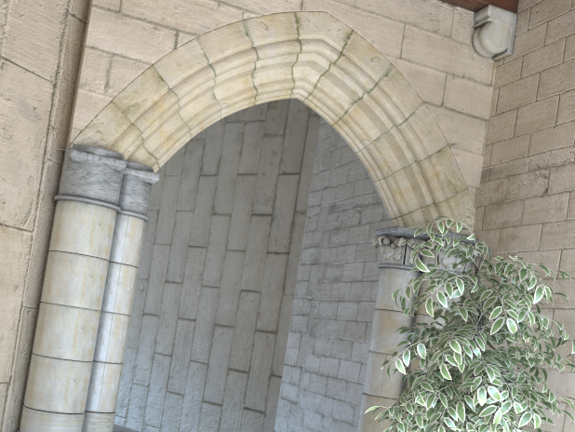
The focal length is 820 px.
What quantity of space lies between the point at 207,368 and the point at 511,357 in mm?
4434

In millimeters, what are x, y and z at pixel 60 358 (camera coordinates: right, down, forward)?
(-992, 625, 3594)

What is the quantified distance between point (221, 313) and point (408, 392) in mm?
4084

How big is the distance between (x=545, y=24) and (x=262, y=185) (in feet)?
11.3

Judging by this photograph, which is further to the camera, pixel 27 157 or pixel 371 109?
pixel 371 109

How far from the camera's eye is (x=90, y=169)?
3686 millimetres

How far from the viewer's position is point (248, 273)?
23.3 ft

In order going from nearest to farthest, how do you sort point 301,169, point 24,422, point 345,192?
point 24,422
point 345,192
point 301,169

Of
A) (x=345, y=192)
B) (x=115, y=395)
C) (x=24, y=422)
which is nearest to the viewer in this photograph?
(x=24, y=422)

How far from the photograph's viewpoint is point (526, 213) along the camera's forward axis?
4022 millimetres

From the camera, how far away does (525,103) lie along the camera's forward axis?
4.23 m

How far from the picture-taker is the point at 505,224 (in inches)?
164

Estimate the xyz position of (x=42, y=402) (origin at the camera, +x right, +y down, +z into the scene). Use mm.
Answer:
(-1063, 807, 3538)

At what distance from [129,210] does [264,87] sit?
95 cm

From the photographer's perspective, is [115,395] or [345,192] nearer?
[115,395]

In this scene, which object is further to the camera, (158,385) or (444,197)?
(158,385)

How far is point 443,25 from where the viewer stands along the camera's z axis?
14.6 ft

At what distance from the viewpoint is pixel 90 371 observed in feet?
12.1

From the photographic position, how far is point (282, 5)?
4.15 metres

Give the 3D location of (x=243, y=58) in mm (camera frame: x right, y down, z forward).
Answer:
(-209, -746, 4043)

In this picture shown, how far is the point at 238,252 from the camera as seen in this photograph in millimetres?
7246

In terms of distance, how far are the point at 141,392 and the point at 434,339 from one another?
5.18 metres

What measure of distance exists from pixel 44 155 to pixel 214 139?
4.02 metres
